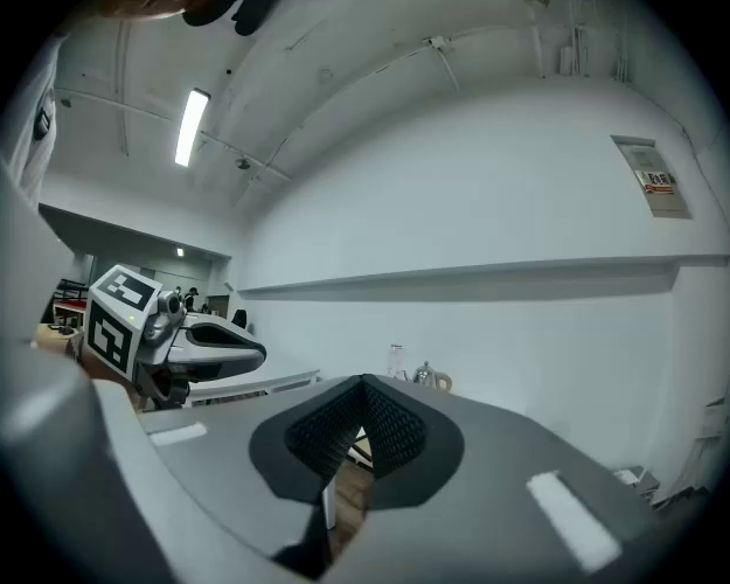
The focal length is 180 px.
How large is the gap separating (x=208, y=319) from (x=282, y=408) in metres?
0.195

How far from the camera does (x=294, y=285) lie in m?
1.622

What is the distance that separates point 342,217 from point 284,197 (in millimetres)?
1468

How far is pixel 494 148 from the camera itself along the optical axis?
0.646 metres

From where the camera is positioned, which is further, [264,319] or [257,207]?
[257,207]

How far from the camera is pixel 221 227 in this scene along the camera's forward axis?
2.798 meters

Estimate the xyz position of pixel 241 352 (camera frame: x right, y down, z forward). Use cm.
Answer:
(-12.9, 6.3, 15.8)

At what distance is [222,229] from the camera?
110.99 inches

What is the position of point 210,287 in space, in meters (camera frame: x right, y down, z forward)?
(-4.186, -0.112, 3.930)

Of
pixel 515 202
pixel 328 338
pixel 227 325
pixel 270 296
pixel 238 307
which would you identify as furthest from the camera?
pixel 238 307

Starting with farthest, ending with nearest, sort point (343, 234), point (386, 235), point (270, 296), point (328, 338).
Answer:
point (270, 296) → point (328, 338) → point (343, 234) → point (386, 235)

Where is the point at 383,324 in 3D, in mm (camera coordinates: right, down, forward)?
(117, 202, 1092)

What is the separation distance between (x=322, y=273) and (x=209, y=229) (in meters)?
3.138

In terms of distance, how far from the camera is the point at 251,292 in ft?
8.411

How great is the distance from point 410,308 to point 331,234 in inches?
32.40

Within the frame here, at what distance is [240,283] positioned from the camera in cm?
279.1

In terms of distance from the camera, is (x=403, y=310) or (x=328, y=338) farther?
(x=328, y=338)

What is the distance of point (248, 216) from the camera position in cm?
316.6

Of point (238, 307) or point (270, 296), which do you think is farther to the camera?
point (238, 307)

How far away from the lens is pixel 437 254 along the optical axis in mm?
790

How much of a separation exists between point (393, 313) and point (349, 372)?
546 millimetres

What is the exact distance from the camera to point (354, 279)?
119.1 centimetres

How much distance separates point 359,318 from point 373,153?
1294 mm
